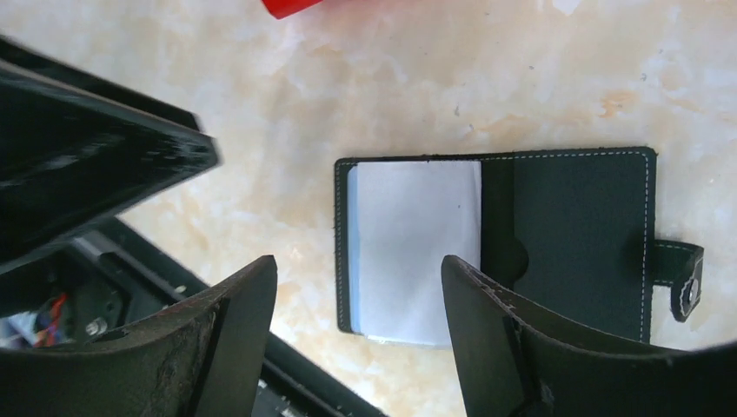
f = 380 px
Question: Need the closer of pixel <87, 254> and pixel <675, 330> to the camera. Return JSON.
Answer: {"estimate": "pixel <675, 330>"}

Question: Which is closer: pixel <585, 169>, pixel <145, 327>? Return JSON.
Answer: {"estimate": "pixel <145, 327>"}

Question: depth of pixel <115, 283>
[cm] Return JSON.
Answer: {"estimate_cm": 30}

Question: If I'm looking through this camera, how far away is pixel <153, 377>? [cm] Return JSON.
Answer: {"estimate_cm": 6}

Question: How far is pixel <414, 201> from me, looking through this camera? [cm] Return JSON.
Answer: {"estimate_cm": 20}

